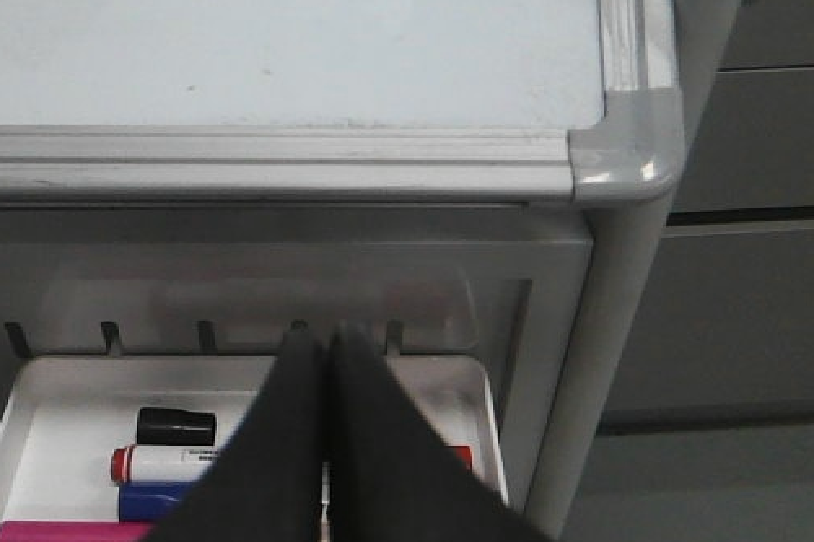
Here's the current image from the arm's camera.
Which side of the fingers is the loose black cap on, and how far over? Left by 63 millimetres.
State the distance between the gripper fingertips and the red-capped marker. ~235 millimetres.
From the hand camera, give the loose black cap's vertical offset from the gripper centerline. Down by 148 millimetres.
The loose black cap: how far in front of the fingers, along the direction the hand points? ~182 millimetres.
